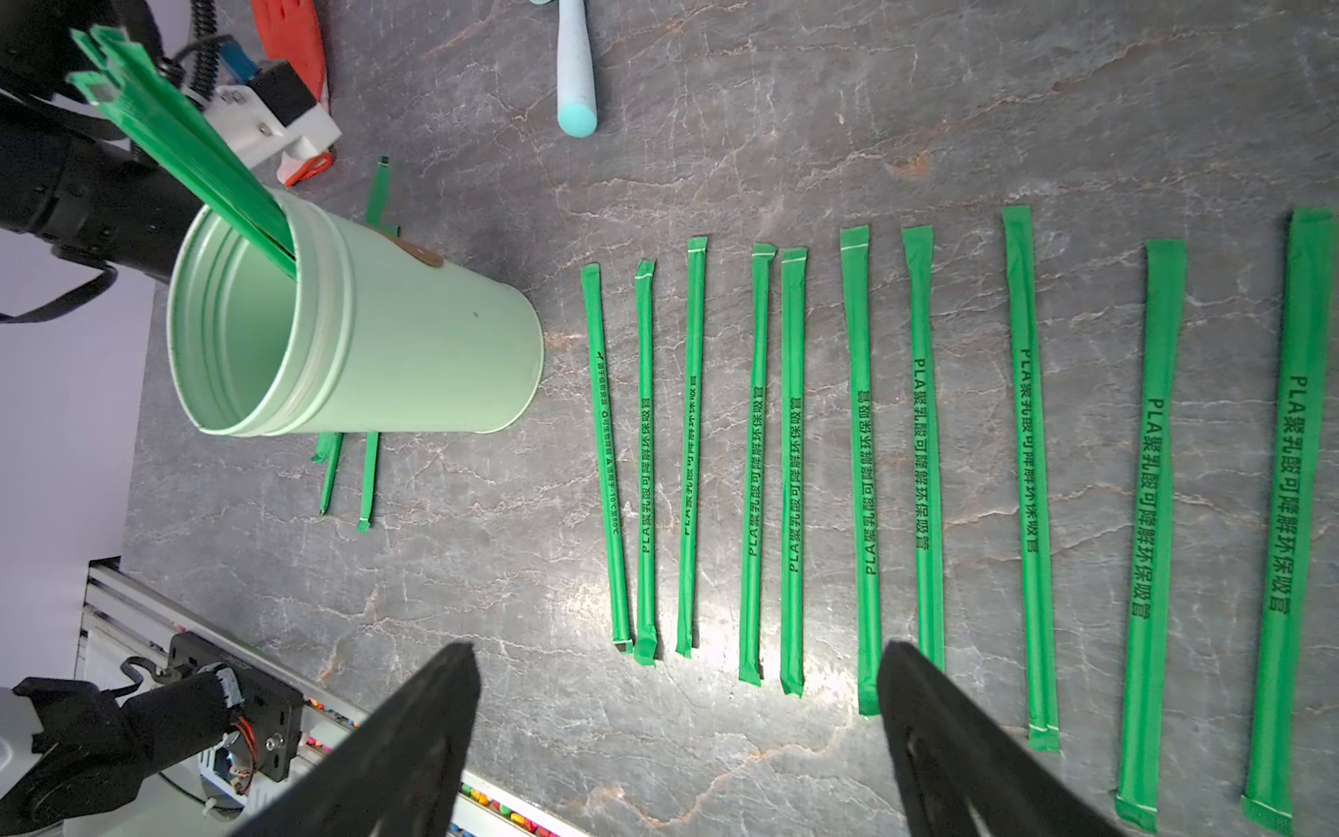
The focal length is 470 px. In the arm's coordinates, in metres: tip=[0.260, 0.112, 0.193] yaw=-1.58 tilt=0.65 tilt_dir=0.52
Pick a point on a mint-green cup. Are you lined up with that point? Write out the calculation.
Mint-green cup: at (383, 344)
Spot straight below the gripper: (790, 534)
Gap right in the image ≈ -0.173 m
Gap up in the image ≈ 0.088 m
Image right, in the arm's axes = (cos(yaw), sin(yaw)) = (cos(-1.58), sin(-1.58)) = (-0.009, -1.000)
Image up, in the arm's axes = (-sin(yaw), cos(yaw)) = (1.000, -0.009)
Move = gap right * image right + gap up * image up = -0.173 * (-0.009, -1.000) + 0.088 * (1.000, -0.009) = (0.090, 0.172) m
New position = tip + move = (0.260, 0.112) + (0.090, 0.172) = (0.350, 0.284) m
Distance to move = sqrt(0.090^2 + 0.172^2) = 0.194 m
Lined up (within 0.02 m)? 0.194 >= 0.02, so no
